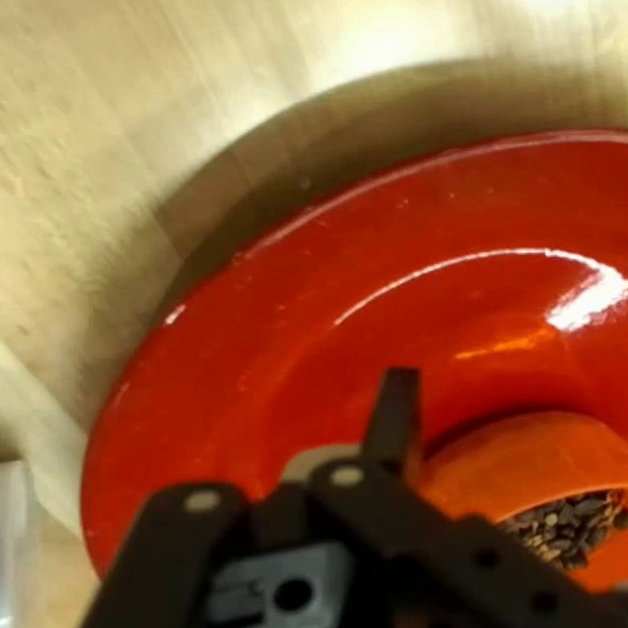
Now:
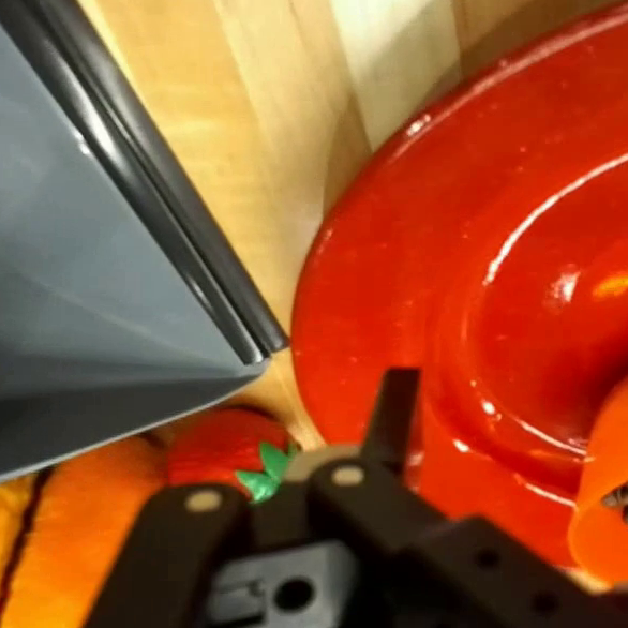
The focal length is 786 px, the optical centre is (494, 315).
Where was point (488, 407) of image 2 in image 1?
hidden
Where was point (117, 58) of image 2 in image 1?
out of view
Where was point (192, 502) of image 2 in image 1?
on the gripper
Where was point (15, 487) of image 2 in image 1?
out of view
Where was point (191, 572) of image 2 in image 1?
on the gripper
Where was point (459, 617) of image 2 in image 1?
on the gripper
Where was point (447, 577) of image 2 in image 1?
on the gripper
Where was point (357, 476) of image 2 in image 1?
on the gripper
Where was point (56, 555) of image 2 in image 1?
out of view
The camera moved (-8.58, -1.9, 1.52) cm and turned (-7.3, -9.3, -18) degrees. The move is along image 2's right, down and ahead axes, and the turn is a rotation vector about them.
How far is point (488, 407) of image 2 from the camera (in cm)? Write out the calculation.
In image 1: hidden, so can't triangulate
Depth ≈ 27.0 cm
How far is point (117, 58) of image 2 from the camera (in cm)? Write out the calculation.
In image 1: out of view, so can't triangulate
Depth ≈ 18.7 cm
